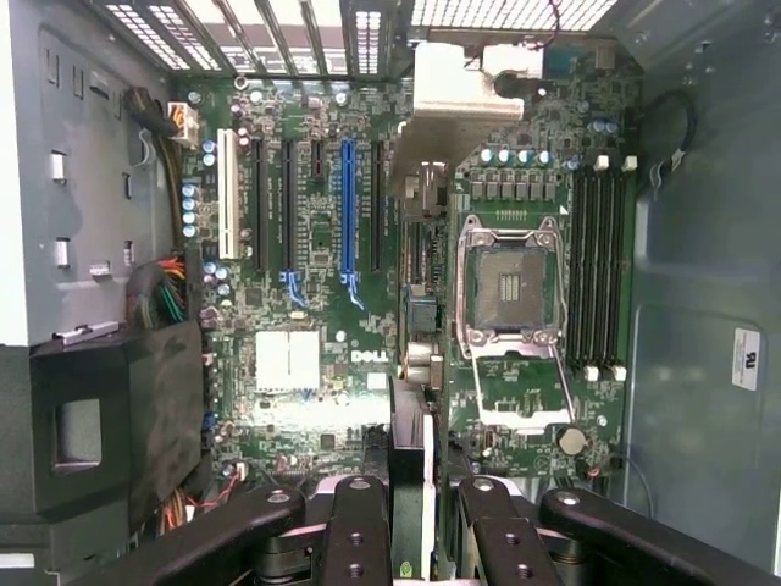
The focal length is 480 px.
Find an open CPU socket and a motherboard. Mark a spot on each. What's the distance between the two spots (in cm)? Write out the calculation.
Open CPU socket: pixel (507, 287), depth: about 34.6 cm
Motherboard: pixel (305, 368), depth: about 34.1 cm
Offset in the image plane: about 15.5 cm
Depth offset = 34.6 - 34.1 = 0.5 cm
Straight-line distance = sqrt(offset in the image plane^2 + depth offset^2) = sqrt(15.5^2 + 0.5^2) = 15.5 cm
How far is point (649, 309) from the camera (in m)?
0.33
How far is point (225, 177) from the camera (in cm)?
32.3
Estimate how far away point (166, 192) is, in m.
0.33
